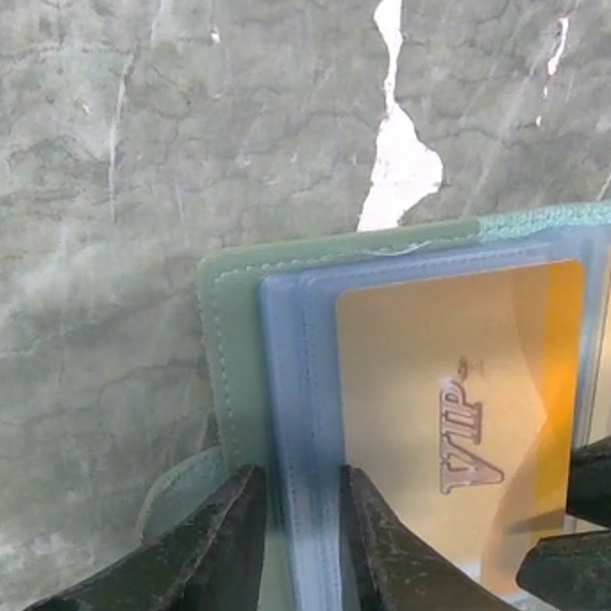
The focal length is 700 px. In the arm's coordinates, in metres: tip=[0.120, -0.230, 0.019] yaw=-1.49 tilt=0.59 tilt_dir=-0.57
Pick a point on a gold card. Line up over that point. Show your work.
Gold card: pixel (456, 363)
Spot straight below the gripper: (324, 474)
Offset right in the image ≈ 0.030 m
Offset up in the image ≈ 0.024 m
Image right, in the arm's axes = (cos(yaw), sin(yaw)) = (cos(-1.49), sin(-1.49)) = (0.081, -0.997)
Image up, in the arm's axes = (-sin(yaw), cos(yaw)) = (0.997, 0.081)
Move = offset right × image right + offset up × image up = 0.030 × (0.081, -0.997) + 0.024 × (0.997, 0.081) = (0.026, -0.028) m
New position = tip + move = (0.120, -0.230) + (0.026, -0.028) = (0.146, -0.258) m
Distance to move = √(0.026² + (-0.028)²) = 0.038 m
Lined up already (within 0.02 m)? 0.038 ≥ 0.02, so no
